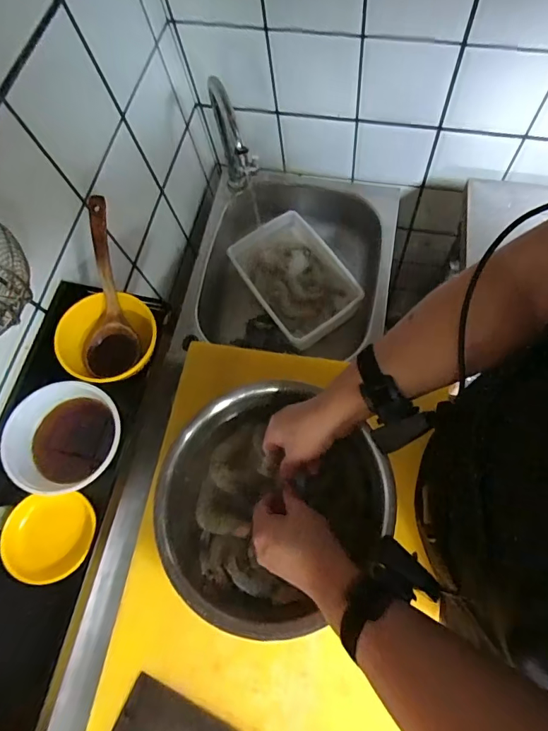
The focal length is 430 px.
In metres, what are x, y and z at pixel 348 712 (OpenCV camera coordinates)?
(0.090, 0.392, 0.505)

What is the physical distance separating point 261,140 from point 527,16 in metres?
0.48

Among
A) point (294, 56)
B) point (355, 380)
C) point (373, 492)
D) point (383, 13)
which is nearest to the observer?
point (355, 380)

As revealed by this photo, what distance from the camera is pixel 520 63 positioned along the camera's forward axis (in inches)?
22.74

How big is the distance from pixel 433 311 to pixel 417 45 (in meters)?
0.47

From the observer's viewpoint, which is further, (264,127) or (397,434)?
(264,127)

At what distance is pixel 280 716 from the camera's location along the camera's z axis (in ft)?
1.69

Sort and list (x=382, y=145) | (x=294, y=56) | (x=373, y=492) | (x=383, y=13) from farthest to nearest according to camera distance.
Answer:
(x=382, y=145), (x=294, y=56), (x=383, y=13), (x=373, y=492)

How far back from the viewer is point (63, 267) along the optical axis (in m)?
0.57

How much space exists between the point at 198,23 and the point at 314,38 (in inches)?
7.24

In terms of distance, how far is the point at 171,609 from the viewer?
22.70 inches

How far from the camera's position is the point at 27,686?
1.632 feet

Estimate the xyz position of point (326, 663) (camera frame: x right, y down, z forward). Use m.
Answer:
(0.068, 0.352, 0.529)

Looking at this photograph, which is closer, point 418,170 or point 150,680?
point 150,680

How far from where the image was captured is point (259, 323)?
86.8cm

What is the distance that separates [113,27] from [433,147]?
22.31 inches

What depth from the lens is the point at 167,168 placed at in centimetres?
75.1

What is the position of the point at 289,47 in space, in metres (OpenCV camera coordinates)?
(0.030, -0.515, 0.660)

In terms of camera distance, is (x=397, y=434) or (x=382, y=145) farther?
(x=382, y=145)

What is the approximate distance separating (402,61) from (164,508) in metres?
0.73

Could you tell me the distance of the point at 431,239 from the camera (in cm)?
100.1

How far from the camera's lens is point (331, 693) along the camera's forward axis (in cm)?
51.5

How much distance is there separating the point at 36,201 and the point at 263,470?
408mm
